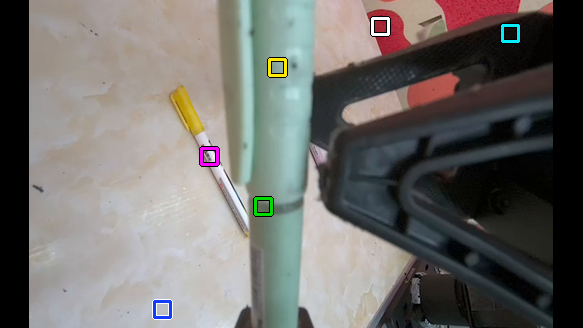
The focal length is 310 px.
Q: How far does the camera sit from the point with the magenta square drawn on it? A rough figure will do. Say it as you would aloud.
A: Twenty-seven centimetres
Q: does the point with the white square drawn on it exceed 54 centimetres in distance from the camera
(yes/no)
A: Yes
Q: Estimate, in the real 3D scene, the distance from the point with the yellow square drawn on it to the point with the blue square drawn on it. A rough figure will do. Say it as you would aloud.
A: Twenty-two centimetres
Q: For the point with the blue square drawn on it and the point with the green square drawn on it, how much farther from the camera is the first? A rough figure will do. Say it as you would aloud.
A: Sixteen centimetres
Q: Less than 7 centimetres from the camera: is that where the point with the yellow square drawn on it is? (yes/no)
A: Yes
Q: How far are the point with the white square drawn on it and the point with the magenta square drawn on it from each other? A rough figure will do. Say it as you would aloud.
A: Sixty-two centimetres
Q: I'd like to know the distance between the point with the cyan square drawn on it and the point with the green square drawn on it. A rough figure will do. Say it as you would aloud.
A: Nine centimetres
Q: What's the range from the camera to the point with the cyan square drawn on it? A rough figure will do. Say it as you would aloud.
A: Ten centimetres
